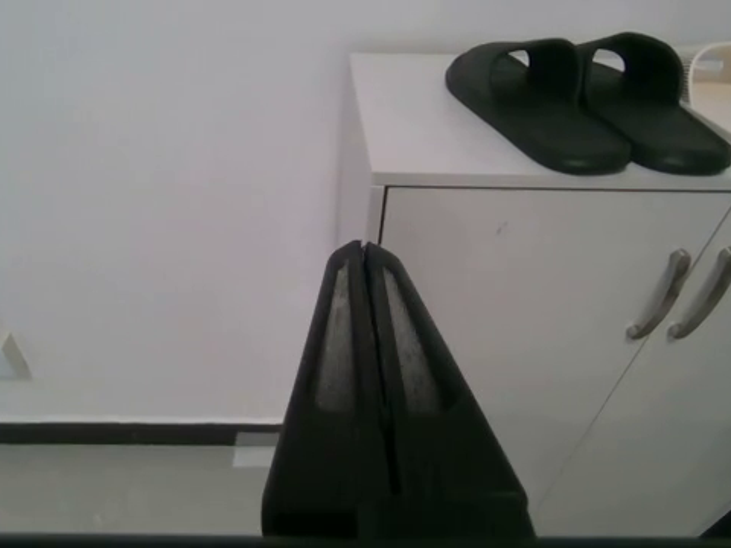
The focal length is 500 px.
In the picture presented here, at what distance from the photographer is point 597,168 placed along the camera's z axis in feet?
1.212

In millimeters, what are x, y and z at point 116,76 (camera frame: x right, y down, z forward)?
(-309, -244, 585)

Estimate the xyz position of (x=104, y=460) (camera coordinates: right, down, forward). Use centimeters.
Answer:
(-55.2, 39.3, 98.3)

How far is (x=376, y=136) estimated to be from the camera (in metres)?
0.391

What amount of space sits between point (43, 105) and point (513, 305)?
1.994ft

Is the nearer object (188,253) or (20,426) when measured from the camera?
(188,253)

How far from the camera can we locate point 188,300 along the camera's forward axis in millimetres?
802

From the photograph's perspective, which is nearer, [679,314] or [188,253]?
[679,314]

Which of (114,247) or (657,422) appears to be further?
(114,247)

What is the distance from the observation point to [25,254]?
2.348 ft

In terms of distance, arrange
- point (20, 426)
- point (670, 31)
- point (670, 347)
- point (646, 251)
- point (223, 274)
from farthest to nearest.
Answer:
1. point (20, 426)
2. point (223, 274)
3. point (670, 31)
4. point (670, 347)
5. point (646, 251)

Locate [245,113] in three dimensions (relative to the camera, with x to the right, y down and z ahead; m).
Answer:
(-0.158, -0.209, 0.632)

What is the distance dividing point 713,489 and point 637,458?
172 millimetres

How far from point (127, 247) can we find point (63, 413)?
0.475m

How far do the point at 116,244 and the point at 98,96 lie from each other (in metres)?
0.224

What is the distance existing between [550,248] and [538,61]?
0.179m

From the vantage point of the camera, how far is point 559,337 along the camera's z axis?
0.483 m

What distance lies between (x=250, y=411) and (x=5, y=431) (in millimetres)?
515

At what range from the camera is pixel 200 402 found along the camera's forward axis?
0.967m

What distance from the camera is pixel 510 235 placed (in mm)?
398

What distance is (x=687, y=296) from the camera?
46.6 centimetres

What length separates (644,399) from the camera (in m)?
0.568

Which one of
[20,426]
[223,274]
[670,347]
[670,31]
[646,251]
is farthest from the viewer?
[20,426]
